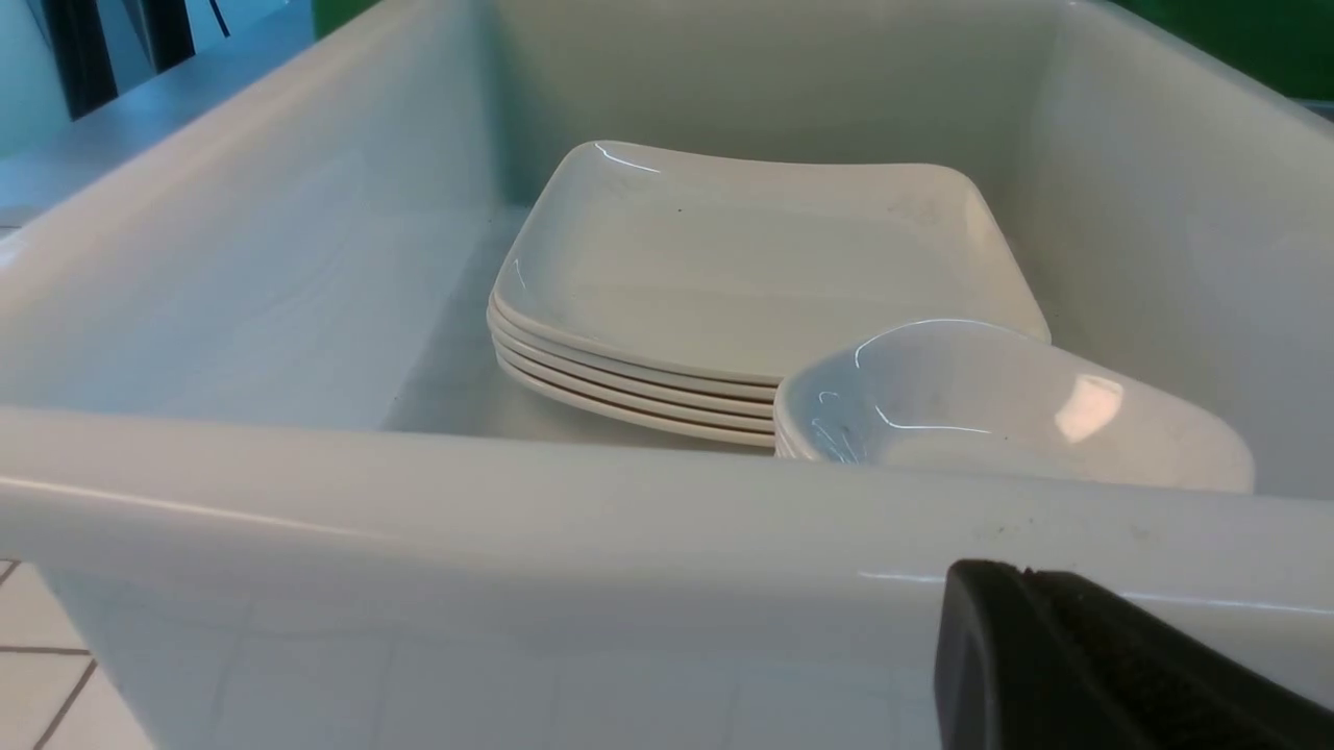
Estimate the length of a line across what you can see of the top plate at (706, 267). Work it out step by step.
Physical span ~ 22.7 cm
Edges: (511, 250), (1026, 287)
Span in pixels = sqrt((1026 - 511)**2 + (287 - 250)**2) = 516 px
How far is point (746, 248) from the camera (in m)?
0.48
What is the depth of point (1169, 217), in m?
0.42
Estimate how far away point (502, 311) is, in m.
0.38
